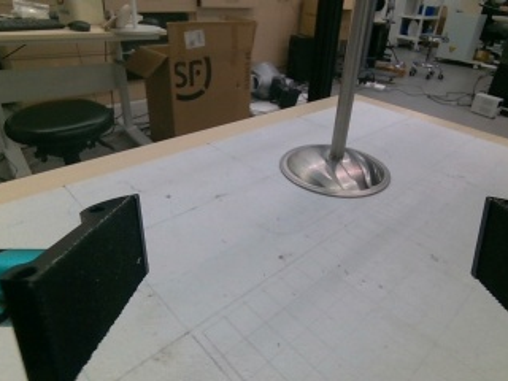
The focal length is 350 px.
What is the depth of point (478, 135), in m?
0.659
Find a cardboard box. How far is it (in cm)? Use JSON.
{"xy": [194, 69], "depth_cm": 169.9}
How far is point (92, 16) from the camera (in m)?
1.475
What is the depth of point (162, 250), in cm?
31.7
